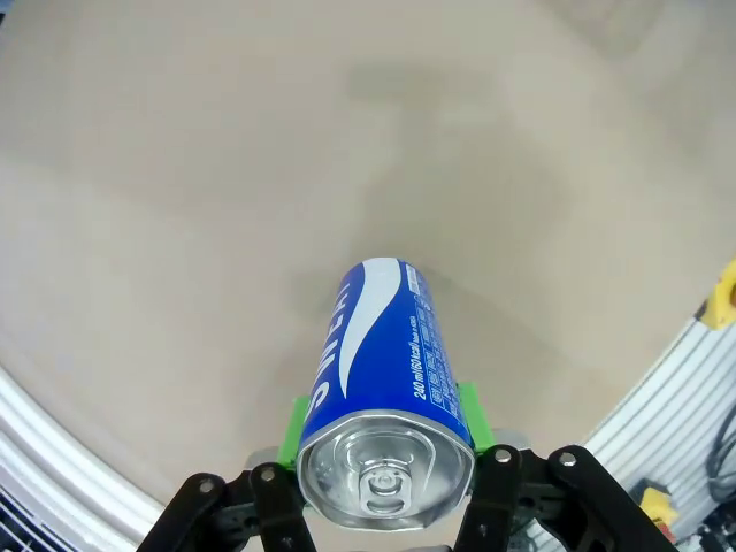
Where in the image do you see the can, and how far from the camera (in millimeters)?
(386, 380), 116 millimeters

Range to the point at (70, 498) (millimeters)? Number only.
341

